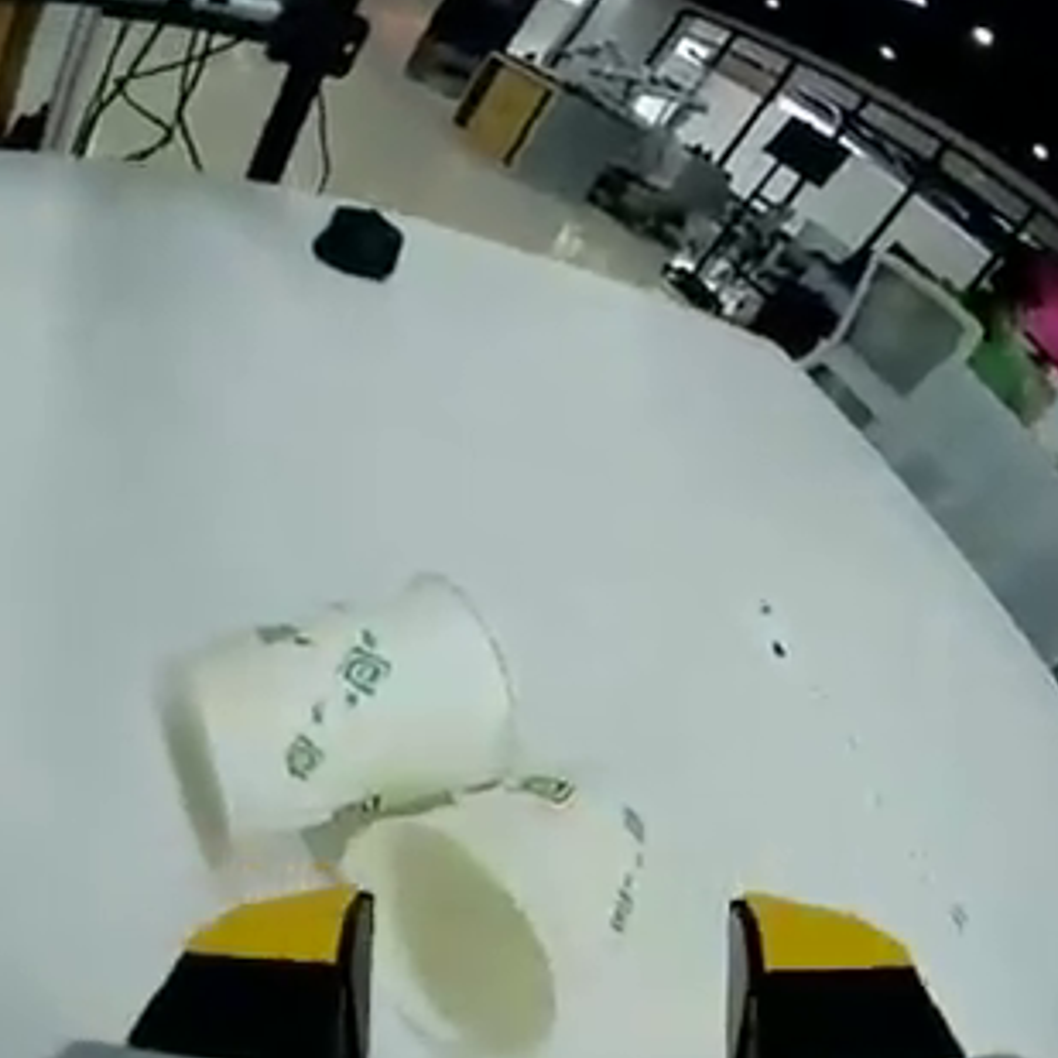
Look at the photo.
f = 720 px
How far off is the white paper cup at pixel column 354, row 707 from whoever took this picture (centimeters)? Tell me briefly. Answer: 17.6 cm.
For a 2 cm opening, is the white paper cup at pixel column 354, row 707 narrow enough? Answer yes or no. Answer: no
